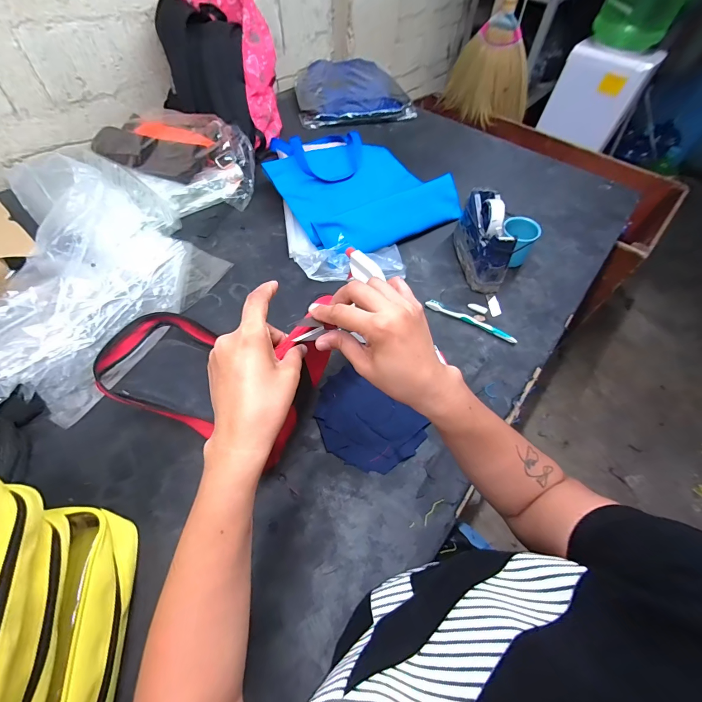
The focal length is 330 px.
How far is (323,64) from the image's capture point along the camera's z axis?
120.6 centimetres

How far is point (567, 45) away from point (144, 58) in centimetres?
212.3

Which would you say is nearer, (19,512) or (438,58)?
(19,512)

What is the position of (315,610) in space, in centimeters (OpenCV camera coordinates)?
(-4.2, 30.4, 38.3)

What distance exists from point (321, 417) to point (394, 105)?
1083 mm

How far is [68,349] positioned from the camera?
54.3cm

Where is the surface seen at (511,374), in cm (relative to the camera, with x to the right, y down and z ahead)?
(28.3, 4.1, 57.5)

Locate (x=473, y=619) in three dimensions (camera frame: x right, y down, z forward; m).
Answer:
(0.082, 0.180, 0.219)

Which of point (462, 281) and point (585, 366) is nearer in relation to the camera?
point (462, 281)

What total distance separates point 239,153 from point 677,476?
2.00 m

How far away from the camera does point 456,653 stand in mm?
208

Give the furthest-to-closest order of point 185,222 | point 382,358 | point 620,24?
point 620,24, point 185,222, point 382,358

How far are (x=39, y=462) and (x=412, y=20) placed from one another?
2039mm

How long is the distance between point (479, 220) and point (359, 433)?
499 mm

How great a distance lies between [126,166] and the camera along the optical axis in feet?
2.55

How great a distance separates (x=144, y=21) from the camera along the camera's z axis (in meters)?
0.84

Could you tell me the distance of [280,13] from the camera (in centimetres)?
106.4

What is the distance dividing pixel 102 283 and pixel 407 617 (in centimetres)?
69.8

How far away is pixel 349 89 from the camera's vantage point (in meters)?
1.14

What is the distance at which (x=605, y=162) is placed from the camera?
138.8 cm

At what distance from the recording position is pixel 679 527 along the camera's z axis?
0.24 metres

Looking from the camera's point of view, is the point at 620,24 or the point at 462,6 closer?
the point at 620,24

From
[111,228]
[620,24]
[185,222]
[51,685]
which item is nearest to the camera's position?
[51,685]
